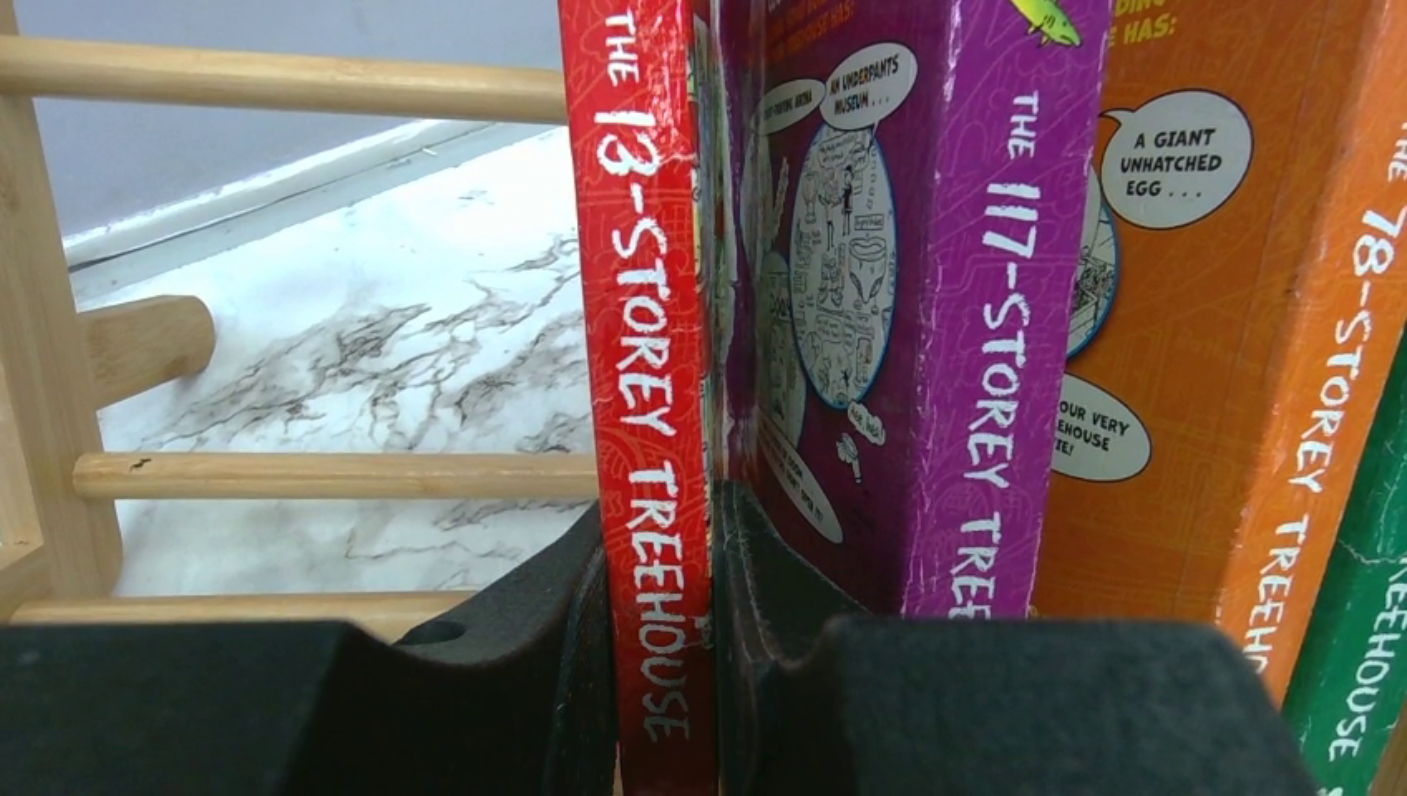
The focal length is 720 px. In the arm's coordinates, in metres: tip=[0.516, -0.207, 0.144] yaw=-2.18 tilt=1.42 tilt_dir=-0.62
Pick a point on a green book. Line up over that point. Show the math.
Green book: pixel (1351, 670)
Going straight down, the gripper lands at: (675, 496)
Offset right in the image: about 0.116 m
Offset up in the image: about -0.037 m
Image right, in the arm's axes = (cos(yaw), sin(yaw)) = (cos(-2.18), sin(-2.18)) = (-0.572, -0.820)
Image up, in the arm's axes = (-sin(yaw), cos(yaw)) = (0.820, -0.572)
Move = offset right * image right + offset up * image up = 0.116 * (-0.572, -0.820) + (-0.037) * (0.820, -0.572) = (-0.097, -0.074) m
New position = tip + move = (0.516, -0.207) + (-0.097, -0.074) = (0.419, -0.281) m
Distance to move = sqrt((-0.097)^2 + (-0.074)^2) = 0.122 m
Lined up before moving (within 0.02 m)? 0.122 >= 0.02, so no
